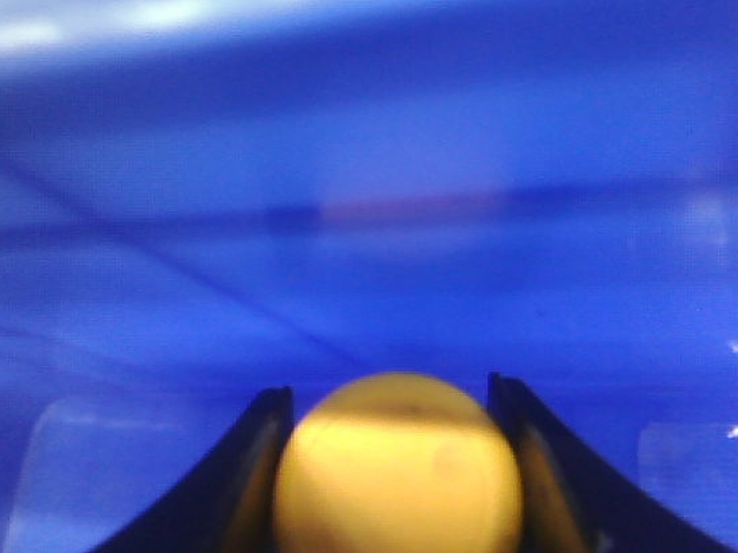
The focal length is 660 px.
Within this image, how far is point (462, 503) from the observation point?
0.291 ft

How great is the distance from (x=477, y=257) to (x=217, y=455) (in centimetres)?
4.5

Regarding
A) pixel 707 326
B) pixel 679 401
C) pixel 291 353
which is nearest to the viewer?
pixel 707 326

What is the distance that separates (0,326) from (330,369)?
0.075 meters

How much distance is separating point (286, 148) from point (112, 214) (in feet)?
0.099

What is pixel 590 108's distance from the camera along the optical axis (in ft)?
0.197

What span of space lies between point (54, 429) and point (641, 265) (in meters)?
0.210

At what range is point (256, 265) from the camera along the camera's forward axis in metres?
0.102

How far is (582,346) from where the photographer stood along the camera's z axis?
140mm

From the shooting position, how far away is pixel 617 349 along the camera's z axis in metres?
0.141

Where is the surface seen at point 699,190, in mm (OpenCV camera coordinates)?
(37, -10, 74)

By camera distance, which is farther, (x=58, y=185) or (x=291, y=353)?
(x=291, y=353)

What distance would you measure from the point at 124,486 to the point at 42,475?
29 millimetres

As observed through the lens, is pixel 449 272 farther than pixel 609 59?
Yes

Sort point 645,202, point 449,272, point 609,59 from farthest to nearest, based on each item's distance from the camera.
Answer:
point 449,272 > point 645,202 > point 609,59

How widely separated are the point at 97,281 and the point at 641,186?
87mm

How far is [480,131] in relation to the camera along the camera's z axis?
0.211 ft

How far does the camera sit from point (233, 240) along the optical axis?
93 mm

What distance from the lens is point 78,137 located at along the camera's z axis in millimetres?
69

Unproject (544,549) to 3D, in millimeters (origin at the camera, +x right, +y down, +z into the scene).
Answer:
(22, 34, 84)

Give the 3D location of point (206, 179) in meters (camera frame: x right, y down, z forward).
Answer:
(-0.019, -0.011, 0.076)

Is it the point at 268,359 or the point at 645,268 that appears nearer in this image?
the point at 645,268

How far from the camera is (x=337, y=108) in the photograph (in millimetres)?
62
